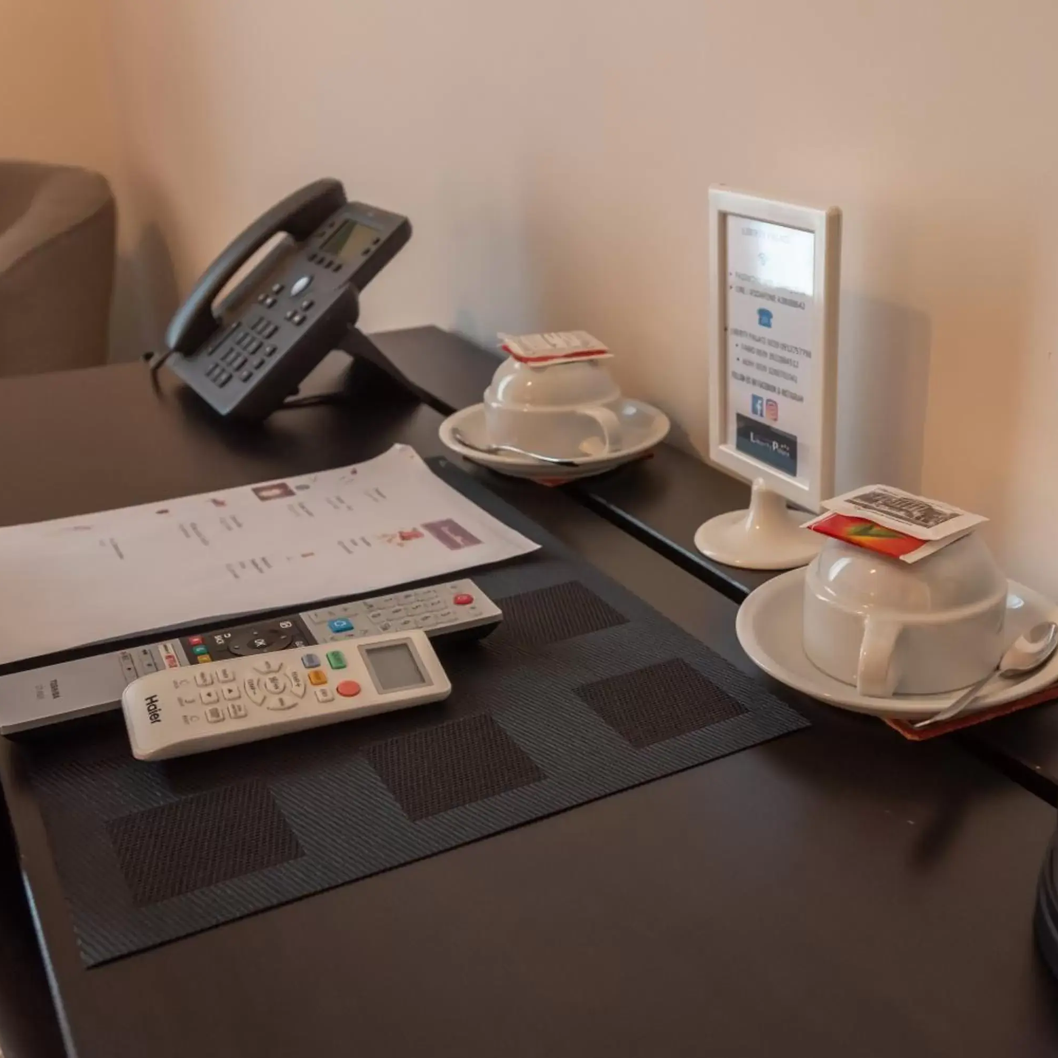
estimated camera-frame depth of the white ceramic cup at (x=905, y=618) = 0.807 m
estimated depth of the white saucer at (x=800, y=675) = 0.840 m
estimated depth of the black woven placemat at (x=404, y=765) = 0.795 m
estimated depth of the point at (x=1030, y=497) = 0.922 m
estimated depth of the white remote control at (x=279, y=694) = 0.818 m
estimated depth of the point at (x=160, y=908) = 0.707 m
